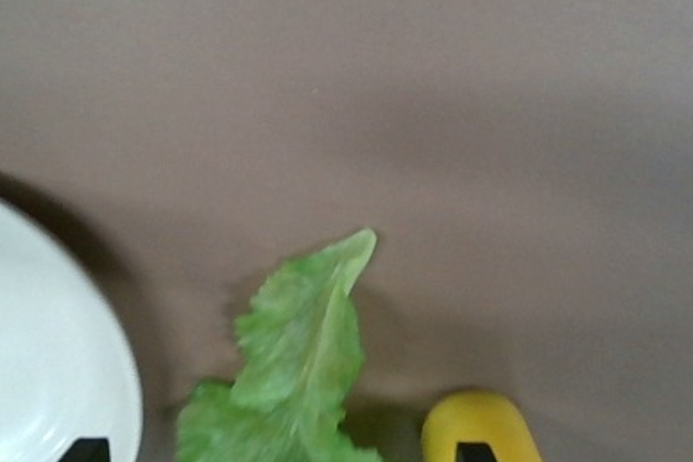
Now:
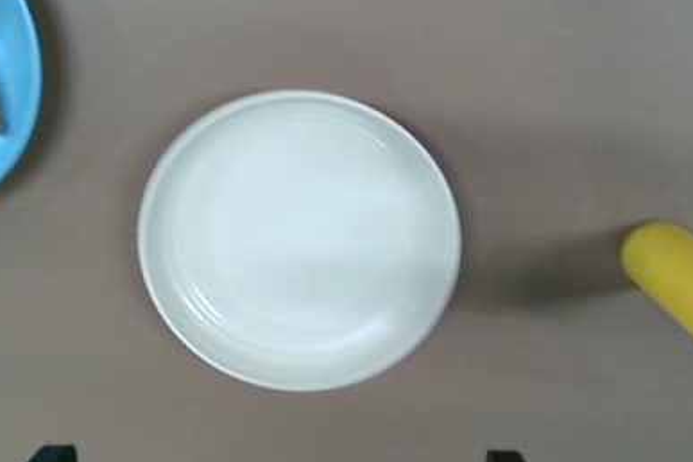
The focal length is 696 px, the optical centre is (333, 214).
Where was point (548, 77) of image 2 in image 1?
[297, 164]
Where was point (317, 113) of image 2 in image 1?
out of view
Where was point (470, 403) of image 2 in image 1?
out of view
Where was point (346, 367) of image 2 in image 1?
out of view
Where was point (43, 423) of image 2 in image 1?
out of view
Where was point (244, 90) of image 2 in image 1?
out of view
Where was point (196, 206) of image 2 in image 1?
out of view
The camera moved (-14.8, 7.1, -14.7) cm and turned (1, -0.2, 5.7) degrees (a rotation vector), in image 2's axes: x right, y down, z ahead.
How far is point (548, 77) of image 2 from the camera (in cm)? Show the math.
Match in image 1: (297, 164)
Lens distortion: small
Without the rotation = (297, 164) rotated by (-1, 0.2, -5.7) degrees = (295, 180)
Disparity in x = 295 - 548 = -253 px
Pixels from centre = 295 - 333 = -38 px
Depth = (focal length · move right - pixels from centre · move ahead) / disparity = (696 · (-14.8) - (-38) · (-14.7)) / (-253) = (-10300.8 - 558.6) / (-253) = -10859.4 / (-253) = 42.9 cm
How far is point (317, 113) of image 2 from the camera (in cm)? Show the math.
Match in image 1: out of view, so can't triangulate
Depth by eye ≈ 41.7 cm
